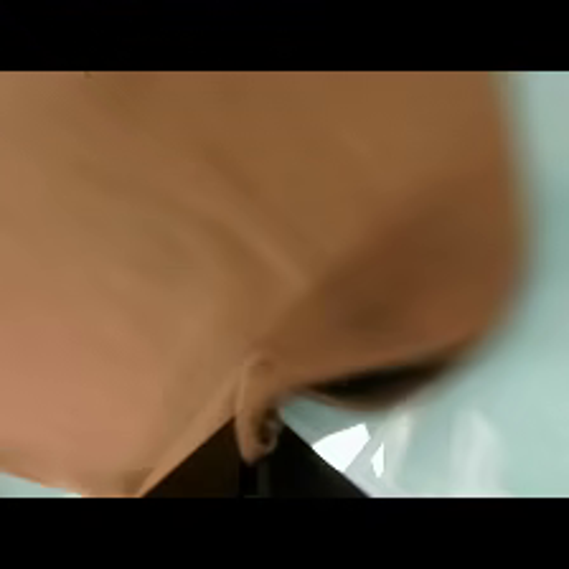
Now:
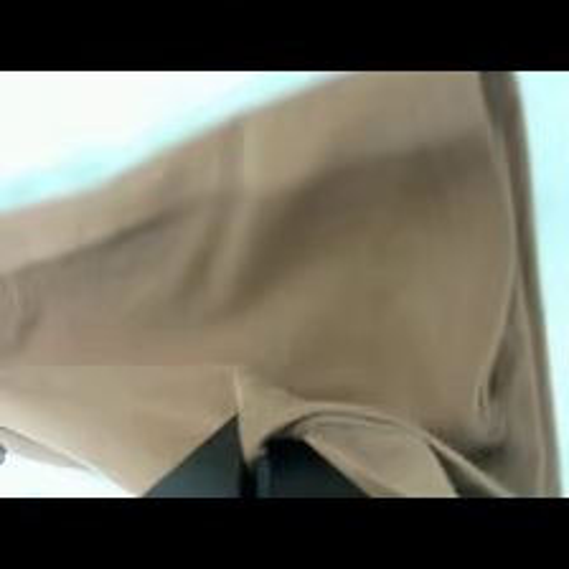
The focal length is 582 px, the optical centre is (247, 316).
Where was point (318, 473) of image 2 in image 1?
on the gripper
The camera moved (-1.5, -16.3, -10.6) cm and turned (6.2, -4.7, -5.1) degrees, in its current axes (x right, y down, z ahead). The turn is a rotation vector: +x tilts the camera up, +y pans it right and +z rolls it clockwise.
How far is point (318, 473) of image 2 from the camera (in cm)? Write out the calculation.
Match in image 1: it moves with the camera, so can't triangulate
Depth ≈ 14.2 cm
